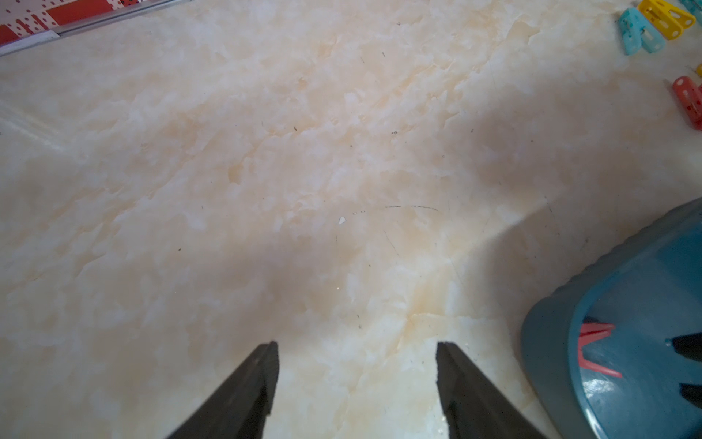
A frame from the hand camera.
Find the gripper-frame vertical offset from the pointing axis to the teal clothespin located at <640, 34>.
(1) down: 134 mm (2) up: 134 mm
(2)
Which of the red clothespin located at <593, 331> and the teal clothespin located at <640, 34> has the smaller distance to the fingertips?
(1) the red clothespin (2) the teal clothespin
(1)
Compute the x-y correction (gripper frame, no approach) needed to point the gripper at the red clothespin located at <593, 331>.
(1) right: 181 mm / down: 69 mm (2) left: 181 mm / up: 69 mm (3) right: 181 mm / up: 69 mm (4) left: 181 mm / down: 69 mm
(1)
